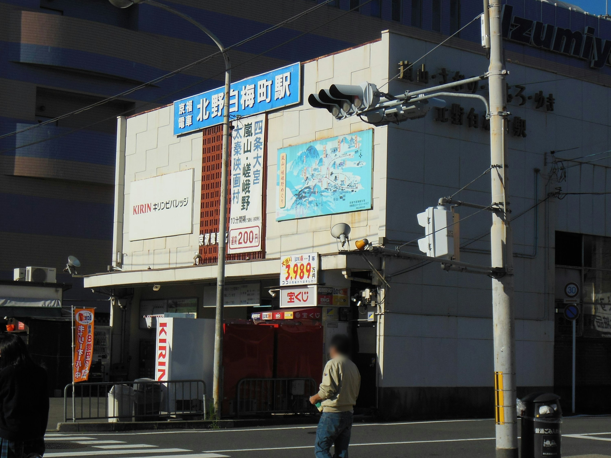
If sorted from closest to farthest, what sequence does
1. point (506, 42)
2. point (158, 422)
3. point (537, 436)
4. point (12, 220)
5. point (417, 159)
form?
point (537, 436) → point (158, 422) → point (417, 159) → point (12, 220) → point (506, 42)

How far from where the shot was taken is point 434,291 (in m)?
23.4

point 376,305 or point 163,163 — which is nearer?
point 376,305

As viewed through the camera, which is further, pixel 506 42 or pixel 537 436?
pixel 506 42

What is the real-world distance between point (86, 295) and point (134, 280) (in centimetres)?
1393

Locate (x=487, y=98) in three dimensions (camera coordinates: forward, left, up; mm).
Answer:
(24459, -5179, 3721)

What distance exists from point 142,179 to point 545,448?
21365mm

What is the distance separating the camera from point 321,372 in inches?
908

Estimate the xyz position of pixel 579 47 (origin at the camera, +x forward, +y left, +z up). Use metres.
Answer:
(46.97, -15.05, 9.95)

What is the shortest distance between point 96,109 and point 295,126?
63.0 feet

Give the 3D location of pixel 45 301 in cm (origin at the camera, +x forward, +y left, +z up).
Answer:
(3139, 933, -262)

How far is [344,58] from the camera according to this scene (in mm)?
24057

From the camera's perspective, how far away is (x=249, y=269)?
24588 millimetres

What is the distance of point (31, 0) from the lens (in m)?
40.1

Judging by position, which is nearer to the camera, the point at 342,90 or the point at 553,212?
the point at 342,90

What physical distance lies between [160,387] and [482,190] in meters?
10.4

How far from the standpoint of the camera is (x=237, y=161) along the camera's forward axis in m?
26.8

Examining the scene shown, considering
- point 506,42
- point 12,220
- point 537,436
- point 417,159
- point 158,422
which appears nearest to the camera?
point 537,436

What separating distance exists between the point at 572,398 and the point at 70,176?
983 inches

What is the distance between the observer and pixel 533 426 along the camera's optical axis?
12.3m

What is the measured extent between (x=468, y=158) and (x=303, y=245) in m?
5.29

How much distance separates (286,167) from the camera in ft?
82.5

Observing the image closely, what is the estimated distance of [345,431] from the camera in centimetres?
985
